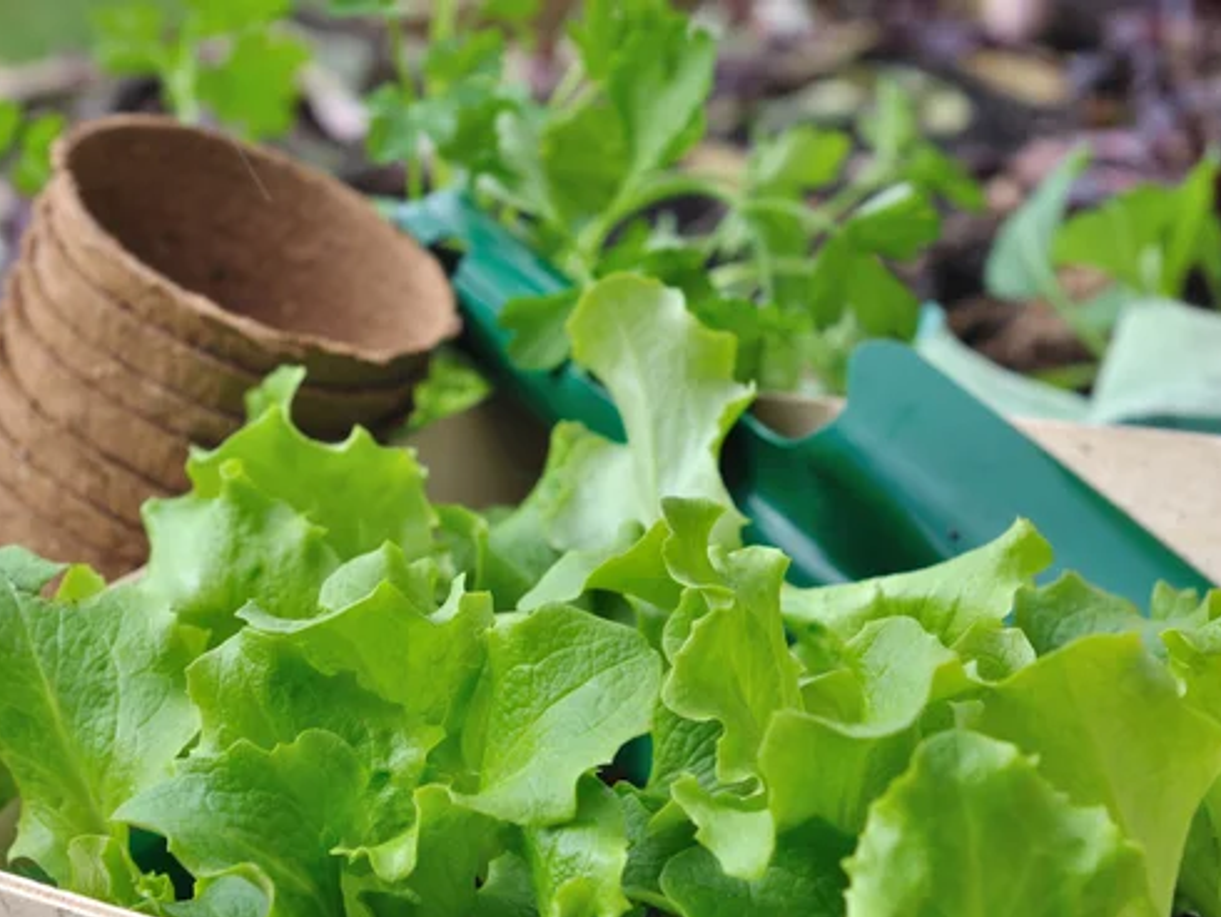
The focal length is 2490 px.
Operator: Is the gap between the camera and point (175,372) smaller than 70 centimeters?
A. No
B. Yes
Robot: B
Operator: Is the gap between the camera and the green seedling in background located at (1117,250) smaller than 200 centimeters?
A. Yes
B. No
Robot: A
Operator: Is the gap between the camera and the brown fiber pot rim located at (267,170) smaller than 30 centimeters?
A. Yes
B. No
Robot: B
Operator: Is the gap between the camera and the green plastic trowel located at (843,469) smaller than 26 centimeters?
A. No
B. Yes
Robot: A
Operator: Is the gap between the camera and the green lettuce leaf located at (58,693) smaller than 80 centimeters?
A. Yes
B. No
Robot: A
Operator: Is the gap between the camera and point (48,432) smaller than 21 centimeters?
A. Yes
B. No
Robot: B
